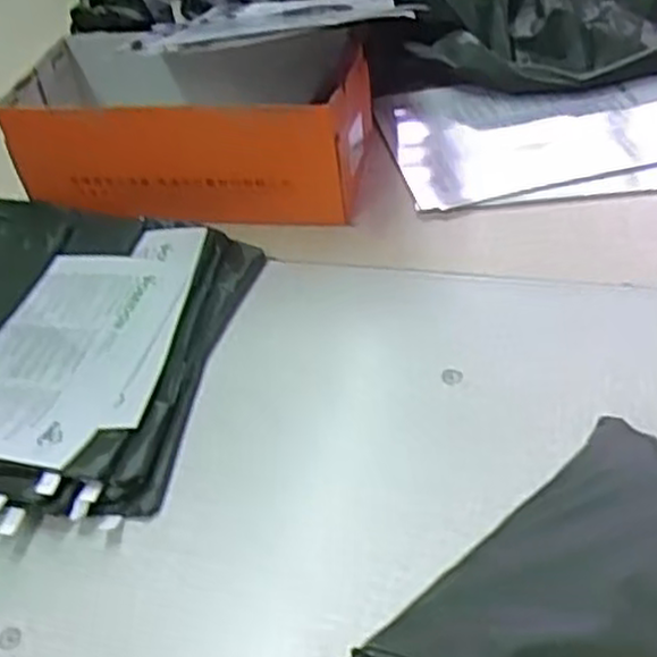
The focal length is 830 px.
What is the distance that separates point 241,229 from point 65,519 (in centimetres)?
31.5

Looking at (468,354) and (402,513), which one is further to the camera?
(468,354)

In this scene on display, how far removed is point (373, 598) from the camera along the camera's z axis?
1.524 feet

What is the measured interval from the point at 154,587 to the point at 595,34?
0.74 metres

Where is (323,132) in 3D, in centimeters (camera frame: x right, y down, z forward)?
(-0.4, -16.0, 68.2)

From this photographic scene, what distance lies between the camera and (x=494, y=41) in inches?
35.11

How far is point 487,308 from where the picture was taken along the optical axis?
2.080 ft

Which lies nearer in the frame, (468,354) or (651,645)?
(651,645)

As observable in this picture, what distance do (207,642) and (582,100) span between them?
2.210ft

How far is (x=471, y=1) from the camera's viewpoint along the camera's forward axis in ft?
2.96

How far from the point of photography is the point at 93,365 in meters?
0.61

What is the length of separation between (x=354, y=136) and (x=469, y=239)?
0.18 meters

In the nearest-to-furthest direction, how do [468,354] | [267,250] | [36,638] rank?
[36,638], [468,354], [267,250]

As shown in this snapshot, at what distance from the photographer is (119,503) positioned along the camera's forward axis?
20.87 inches

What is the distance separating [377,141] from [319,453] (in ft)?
1.25

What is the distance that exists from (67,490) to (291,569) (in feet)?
0.51

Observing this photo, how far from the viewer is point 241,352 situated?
24.51 inches

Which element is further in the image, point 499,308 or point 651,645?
point 499,308

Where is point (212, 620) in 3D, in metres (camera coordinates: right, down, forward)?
(-0.066, 0.167, 0.469)

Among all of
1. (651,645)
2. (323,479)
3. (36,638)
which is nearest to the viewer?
(651,645)

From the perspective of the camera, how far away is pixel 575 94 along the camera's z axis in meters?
0.87

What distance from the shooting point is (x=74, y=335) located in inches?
24.91

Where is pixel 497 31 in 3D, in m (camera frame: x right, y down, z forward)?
(0.181, -0.318, 0.896)
